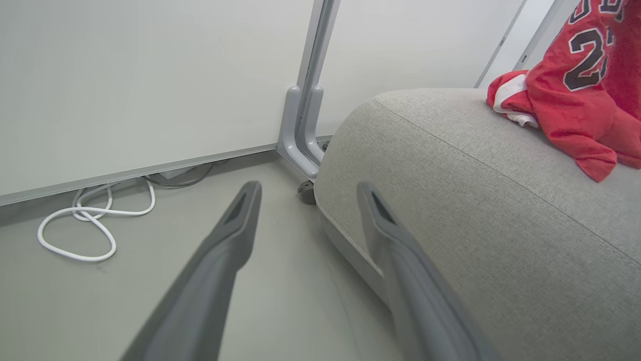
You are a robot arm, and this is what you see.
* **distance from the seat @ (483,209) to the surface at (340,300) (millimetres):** 315
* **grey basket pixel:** not in view
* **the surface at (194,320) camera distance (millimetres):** 57
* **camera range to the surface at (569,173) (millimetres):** 271
